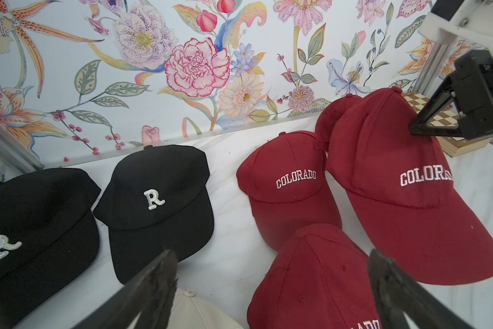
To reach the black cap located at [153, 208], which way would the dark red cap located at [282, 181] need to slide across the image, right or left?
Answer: left
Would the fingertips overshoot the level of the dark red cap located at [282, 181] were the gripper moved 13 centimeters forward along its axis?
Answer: No
